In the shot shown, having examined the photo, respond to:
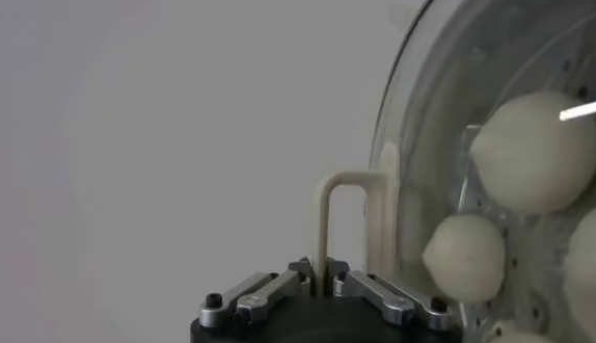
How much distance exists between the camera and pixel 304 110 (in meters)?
0.539

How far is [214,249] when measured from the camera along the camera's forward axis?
0.516m

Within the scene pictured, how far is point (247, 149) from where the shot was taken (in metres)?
0.540

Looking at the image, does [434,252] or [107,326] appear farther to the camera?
[107,326]

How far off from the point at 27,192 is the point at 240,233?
31.9 centimetres

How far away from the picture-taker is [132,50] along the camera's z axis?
53.8 centimetres

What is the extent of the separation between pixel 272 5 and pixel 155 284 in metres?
0.465

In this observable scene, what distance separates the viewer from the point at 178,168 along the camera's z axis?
1.739ft

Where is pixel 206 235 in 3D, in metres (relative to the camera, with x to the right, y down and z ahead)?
(-0.139, 0.097, 0.518)

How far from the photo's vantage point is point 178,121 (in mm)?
534

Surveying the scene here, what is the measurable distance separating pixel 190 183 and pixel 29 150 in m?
0.242

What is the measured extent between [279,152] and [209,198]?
5.11 inches

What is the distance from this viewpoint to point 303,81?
0.540 metres

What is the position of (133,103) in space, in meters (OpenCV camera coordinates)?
(-0.254, -0.104, 0.531)

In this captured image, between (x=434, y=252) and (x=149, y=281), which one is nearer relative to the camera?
(x=434, y=252)

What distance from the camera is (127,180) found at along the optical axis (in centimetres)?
51.9

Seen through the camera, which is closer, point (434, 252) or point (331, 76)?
point (434, 252)
